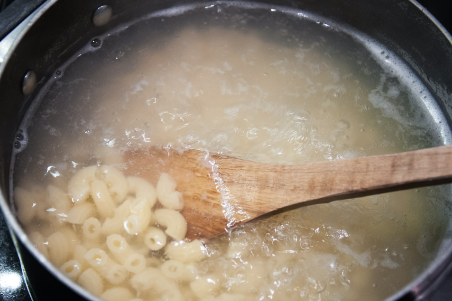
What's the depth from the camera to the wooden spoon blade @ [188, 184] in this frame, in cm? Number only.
29.1
